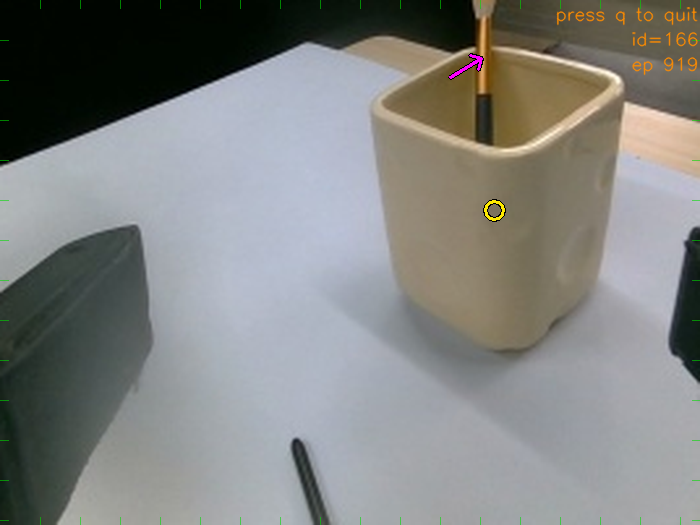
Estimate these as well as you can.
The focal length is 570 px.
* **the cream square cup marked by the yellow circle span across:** 97 mm
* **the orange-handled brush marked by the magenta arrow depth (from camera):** 262 mm
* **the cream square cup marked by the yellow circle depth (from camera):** 205 mm
